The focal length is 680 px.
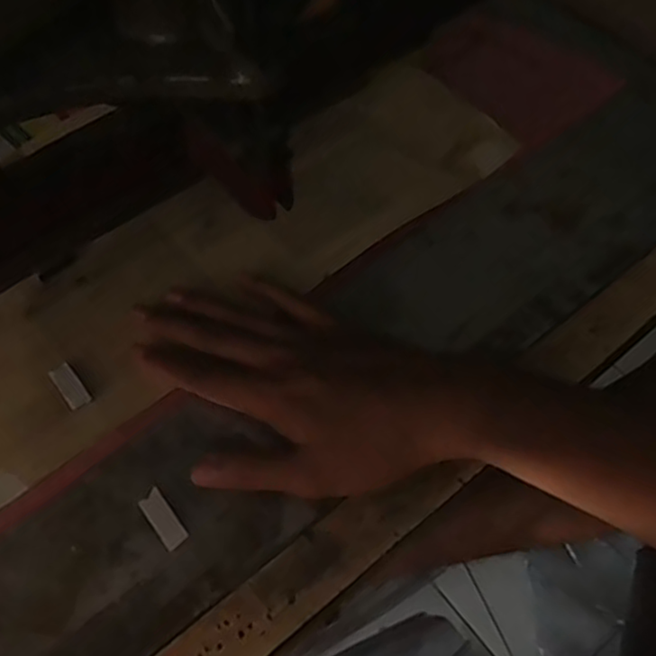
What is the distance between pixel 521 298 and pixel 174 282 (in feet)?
0.705

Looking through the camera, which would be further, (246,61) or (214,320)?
(214,320)

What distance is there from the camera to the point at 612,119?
1.683 feet

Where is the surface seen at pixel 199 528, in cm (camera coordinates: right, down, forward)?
(-6.5, 10.1, 34.2)

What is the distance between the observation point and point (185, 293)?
41.0 cm

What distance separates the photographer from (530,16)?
23.14 inches

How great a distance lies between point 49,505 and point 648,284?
0.382 m

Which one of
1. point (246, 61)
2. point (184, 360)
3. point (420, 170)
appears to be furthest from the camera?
point (420, 170)

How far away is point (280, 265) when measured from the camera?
42.4cm

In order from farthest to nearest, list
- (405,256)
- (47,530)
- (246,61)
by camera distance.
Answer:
1. (405,256)
2. (47,530)
3. (246,61)

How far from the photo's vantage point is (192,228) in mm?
458

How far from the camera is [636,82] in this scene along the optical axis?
542 mm

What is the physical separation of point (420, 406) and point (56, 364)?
21.0 cm

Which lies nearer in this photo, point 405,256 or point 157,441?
point 157,441

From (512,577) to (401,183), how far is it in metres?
0.904

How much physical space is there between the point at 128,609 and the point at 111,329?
0.512 feet

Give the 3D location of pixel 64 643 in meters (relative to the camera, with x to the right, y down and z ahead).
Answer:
(-0.123, 0.148, 0.317)

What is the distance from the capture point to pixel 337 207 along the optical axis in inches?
18.12

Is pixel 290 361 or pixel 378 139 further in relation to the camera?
pixel 378 139

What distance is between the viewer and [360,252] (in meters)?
0.437

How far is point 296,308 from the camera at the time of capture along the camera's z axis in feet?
1.302

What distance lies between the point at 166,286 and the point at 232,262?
0.145 ft

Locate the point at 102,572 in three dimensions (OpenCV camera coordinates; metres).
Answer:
(-0.112, 0.121, 0.335)
